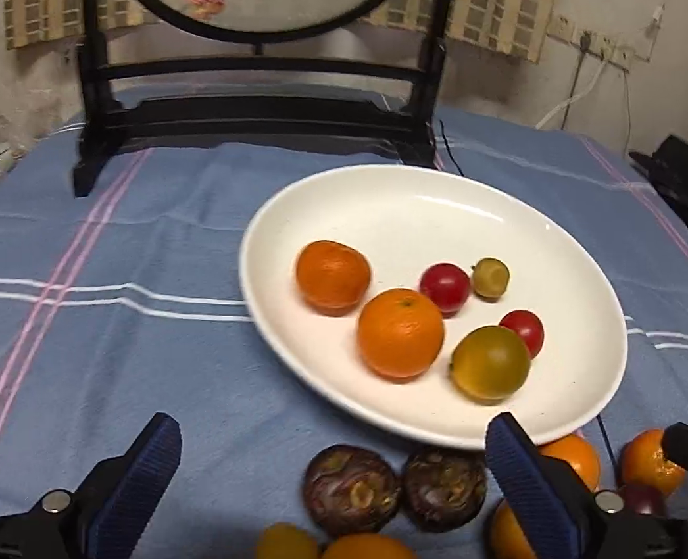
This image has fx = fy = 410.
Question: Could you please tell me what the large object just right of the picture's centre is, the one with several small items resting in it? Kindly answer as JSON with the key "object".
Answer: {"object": "white plate"}

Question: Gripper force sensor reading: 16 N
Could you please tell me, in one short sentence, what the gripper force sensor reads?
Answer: The gripper force sensor reads 16 N.

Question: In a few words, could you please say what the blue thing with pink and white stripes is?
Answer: A striped blue cloth

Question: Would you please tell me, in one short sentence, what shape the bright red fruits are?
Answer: The bright red fruits are roundish, like small balls.

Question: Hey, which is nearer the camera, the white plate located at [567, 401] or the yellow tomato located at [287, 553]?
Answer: yellow tomato

